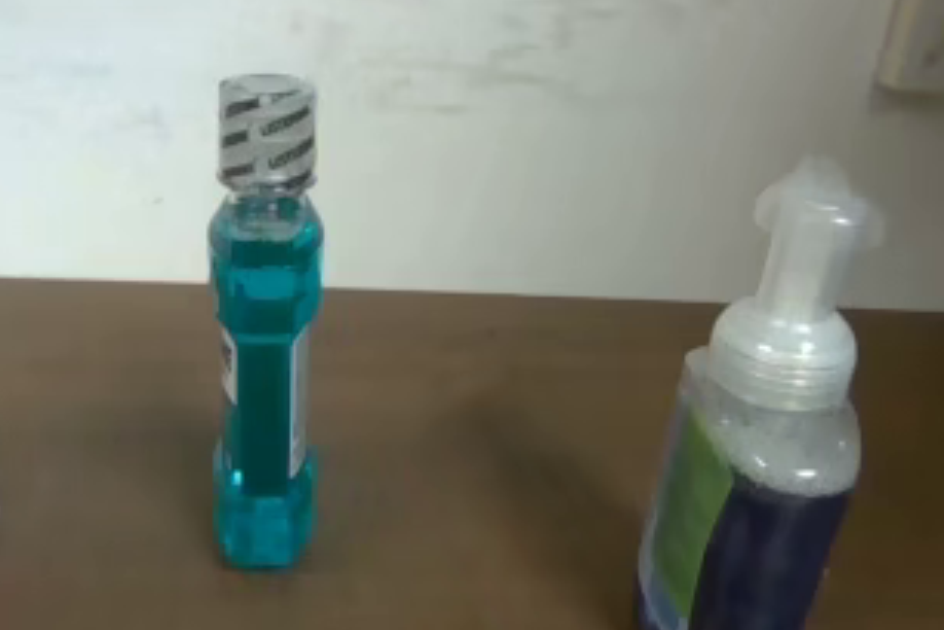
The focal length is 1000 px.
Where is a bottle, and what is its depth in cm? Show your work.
Position in the image: (763, 452)
Endpoints: (673, 414), (859, 459)
Size in the image = sqrt((859 - 673)^2 + (459 - 414)^2) = 191 px
Physical size: about 5.7 cm
Distance from the camera = focal length * physical size / size in the image = 1000 * 5.7 / 191 = 29.8 cm
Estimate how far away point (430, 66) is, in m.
0.566
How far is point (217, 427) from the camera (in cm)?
47.7
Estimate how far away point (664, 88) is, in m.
0.578
